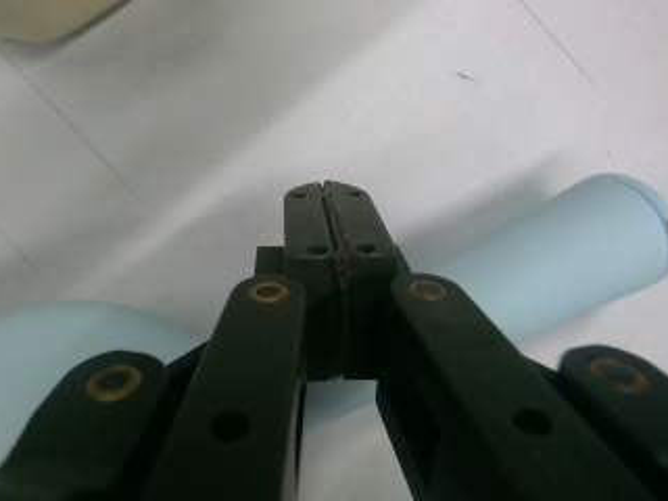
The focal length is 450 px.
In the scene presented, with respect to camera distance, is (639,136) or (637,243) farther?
(639,136)

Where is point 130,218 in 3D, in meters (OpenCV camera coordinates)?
(-0.053, -0.008, 0.114)

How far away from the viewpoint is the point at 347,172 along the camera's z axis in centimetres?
12.5

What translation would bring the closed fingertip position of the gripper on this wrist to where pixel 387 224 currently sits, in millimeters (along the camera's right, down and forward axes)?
(18, -3, 19)

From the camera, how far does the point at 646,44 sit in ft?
0.47

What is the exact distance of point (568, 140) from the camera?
139 mm

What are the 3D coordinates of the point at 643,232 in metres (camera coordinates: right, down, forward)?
(0.073, -0.004, 0.112)

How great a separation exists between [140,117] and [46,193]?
31 millimetres

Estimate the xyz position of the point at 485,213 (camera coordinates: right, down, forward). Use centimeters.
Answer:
(4.3, -1.0, 13.2)

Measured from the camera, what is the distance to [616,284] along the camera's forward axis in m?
0.12

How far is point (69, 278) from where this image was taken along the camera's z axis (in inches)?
4.35

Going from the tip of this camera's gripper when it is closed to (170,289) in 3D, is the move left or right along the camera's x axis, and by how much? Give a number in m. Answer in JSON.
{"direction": "left", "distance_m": 0.039}

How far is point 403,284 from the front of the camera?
0.249 ft

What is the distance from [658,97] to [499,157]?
5.6 cm

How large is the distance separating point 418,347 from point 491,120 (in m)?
0.09

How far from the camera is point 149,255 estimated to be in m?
0.11

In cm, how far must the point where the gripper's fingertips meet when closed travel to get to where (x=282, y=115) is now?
3.7

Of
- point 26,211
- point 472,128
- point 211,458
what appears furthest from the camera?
point 472,128

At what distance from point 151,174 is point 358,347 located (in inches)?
2.85

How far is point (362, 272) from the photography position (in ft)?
0.26

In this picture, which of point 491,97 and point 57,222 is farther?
point 491,97

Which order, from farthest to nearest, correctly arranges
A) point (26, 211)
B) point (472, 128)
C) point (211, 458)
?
point (472, 128)
point (26, 211)
point (211, 458)

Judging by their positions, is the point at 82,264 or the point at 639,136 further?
the point at 639,136

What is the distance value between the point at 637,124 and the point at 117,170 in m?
0.15

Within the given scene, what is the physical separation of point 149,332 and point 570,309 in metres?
0.10

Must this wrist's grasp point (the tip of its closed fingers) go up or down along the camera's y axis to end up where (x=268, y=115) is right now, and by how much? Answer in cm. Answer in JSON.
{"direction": "up", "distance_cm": 3.2}

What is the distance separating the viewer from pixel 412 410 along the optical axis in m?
0.07
